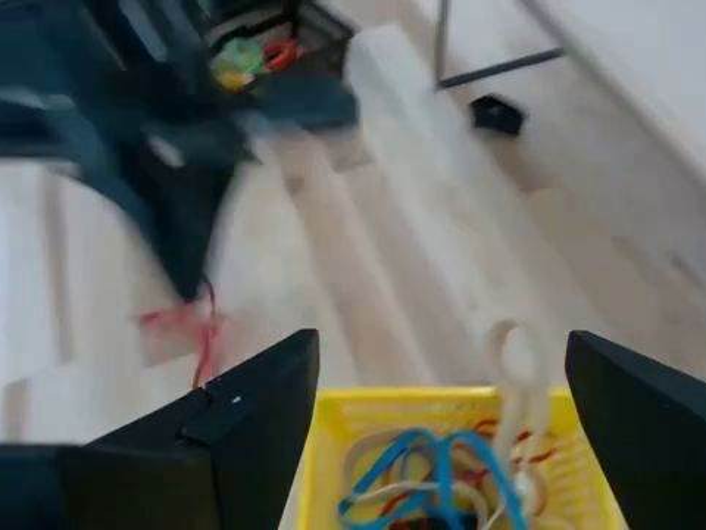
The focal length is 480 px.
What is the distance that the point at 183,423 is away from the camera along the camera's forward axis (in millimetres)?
65

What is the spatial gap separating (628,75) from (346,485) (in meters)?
0.276

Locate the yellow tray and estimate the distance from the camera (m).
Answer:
(446, 401), 0.255 m

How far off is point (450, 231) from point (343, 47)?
8.22 inches

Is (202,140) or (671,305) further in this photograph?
(671,305)

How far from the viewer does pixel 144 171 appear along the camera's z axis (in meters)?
0.228

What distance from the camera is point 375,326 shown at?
339mm

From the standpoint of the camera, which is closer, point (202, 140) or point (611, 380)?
point (611, 380)

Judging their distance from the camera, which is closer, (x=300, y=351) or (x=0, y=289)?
(x=300, y=351)

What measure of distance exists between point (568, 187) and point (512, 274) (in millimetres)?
103

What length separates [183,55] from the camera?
207 millimetres

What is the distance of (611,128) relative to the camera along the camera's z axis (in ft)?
1.378

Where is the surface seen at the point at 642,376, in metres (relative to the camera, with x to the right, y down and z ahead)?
(0.048, 0.019, 0.075)

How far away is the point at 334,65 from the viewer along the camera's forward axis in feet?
1.500

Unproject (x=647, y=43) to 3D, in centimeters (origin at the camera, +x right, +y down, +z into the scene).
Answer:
(16.7, -12.5, 25.4)

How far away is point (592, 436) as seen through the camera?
3.53 inches

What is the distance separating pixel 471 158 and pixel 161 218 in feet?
0.895

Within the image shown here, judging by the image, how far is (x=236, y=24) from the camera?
0.483m
